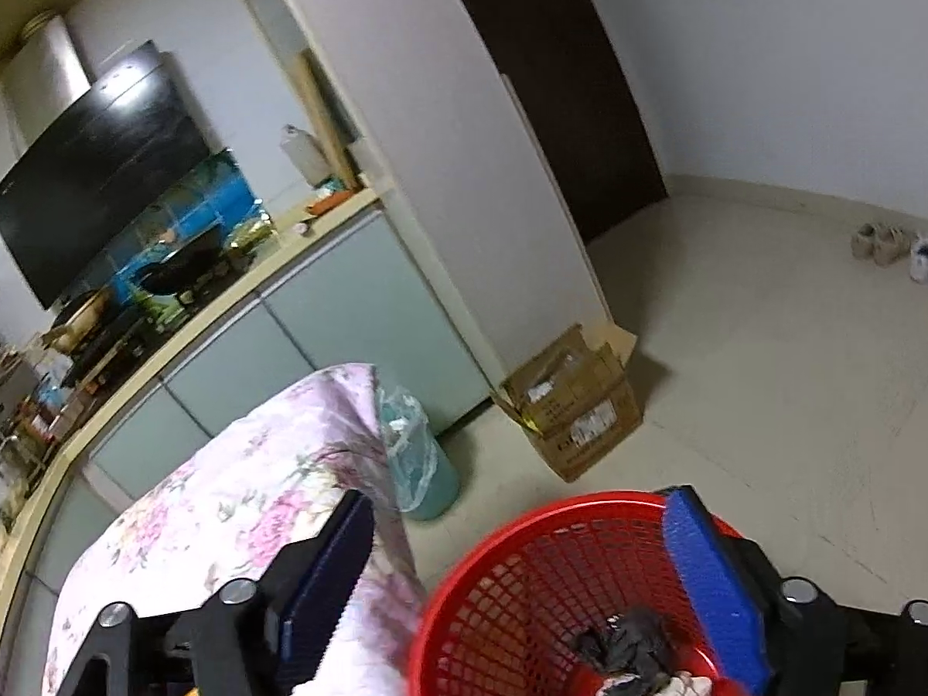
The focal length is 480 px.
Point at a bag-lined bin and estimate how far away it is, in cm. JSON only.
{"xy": [415, 457], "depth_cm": 114.1}
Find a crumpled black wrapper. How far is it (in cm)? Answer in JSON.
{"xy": [628, 643], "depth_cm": 30.2}
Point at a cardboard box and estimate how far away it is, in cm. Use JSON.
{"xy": [570, 411], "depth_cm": 106.3}
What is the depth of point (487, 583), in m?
0.281
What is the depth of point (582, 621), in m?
0.334
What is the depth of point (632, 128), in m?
1.996
